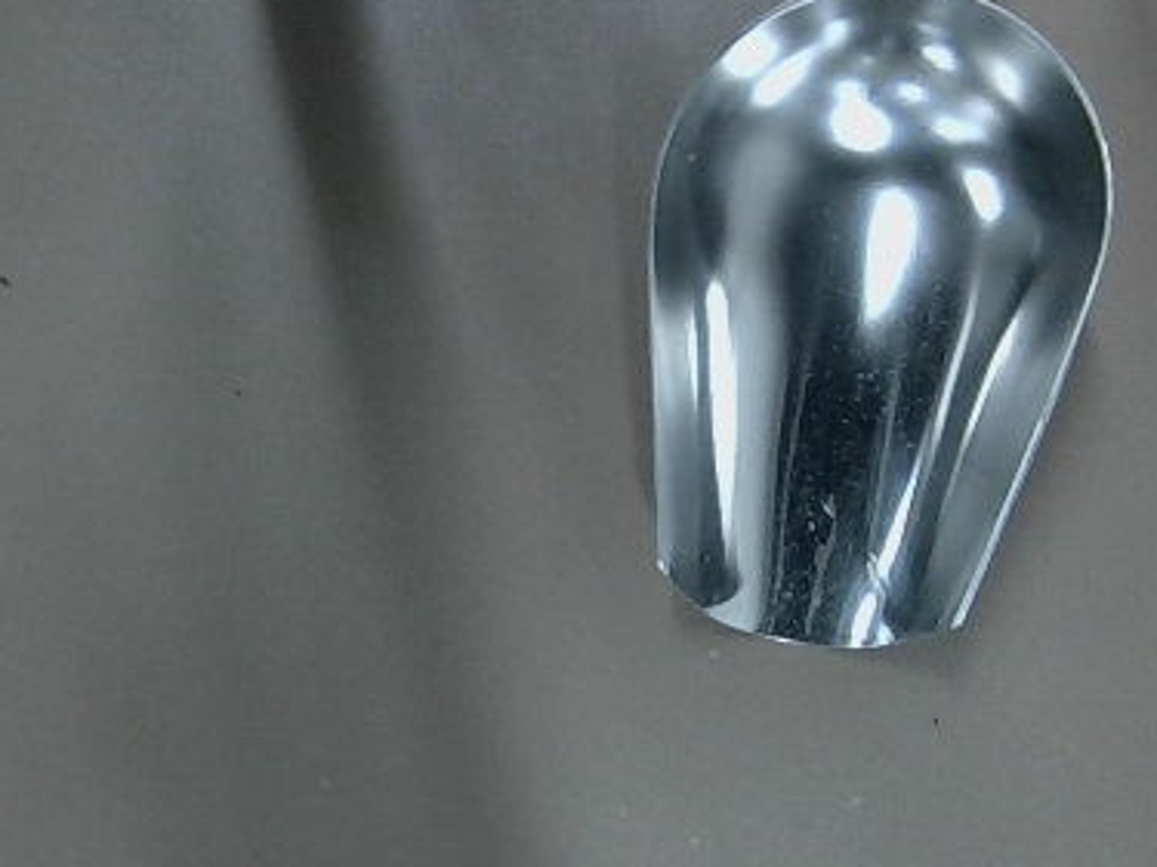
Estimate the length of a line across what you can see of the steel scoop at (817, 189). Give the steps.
Actual span ≈ 9.5 cm
Endpoints: (655, 189), (1109, 189)
Apparent span = 1109 − 655 = 454 px
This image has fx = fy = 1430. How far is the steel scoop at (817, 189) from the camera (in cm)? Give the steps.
Distance = focal length × actual span ÷ apparent span = 1430 × 9.5 ÷ 454 = 29.9 cm
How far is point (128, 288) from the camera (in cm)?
35.0
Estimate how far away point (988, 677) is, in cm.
33.8
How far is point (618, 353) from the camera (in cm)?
34.6
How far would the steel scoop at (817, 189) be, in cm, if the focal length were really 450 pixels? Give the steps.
Distance = focal length × actual span ÷ apparent span = 450 × 9.5 ÷ 454 = 9.4 cm
